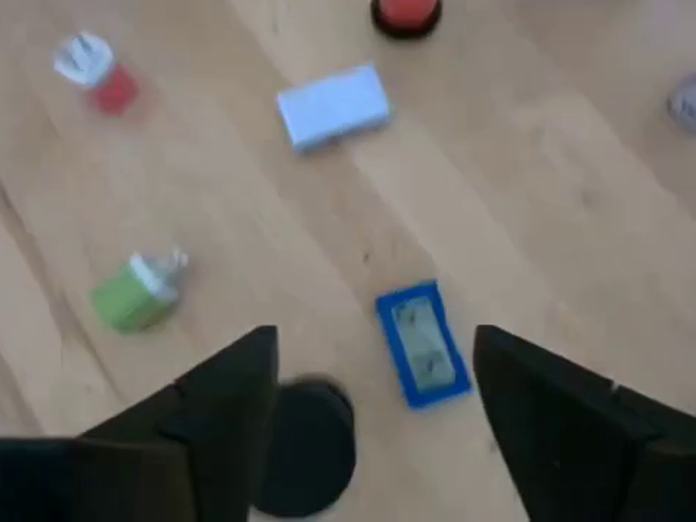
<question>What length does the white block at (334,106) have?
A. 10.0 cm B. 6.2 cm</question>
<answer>B</answer>
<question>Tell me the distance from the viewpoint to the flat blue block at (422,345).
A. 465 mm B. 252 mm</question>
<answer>B</answer>
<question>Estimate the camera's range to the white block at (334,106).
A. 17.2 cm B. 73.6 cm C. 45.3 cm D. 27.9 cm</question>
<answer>D</answer>
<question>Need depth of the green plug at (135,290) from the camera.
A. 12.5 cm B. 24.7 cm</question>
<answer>B</answer>
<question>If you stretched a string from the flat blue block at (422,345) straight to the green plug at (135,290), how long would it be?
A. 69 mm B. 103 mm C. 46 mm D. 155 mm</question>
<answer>D</answer>
